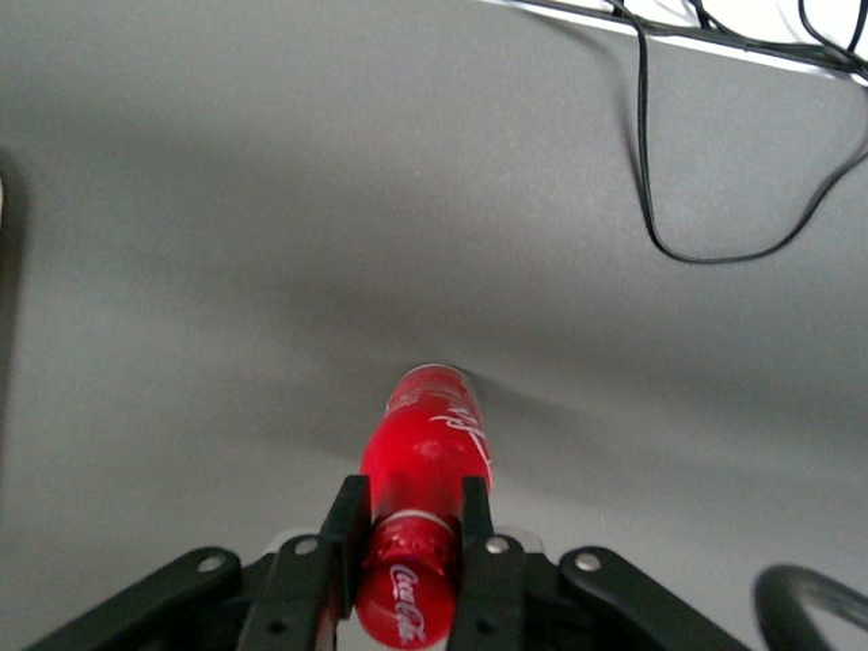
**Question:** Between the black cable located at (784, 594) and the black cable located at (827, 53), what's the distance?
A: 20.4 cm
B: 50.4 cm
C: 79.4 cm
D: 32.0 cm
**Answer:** D

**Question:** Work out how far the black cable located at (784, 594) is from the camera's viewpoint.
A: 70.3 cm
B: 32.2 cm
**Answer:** B

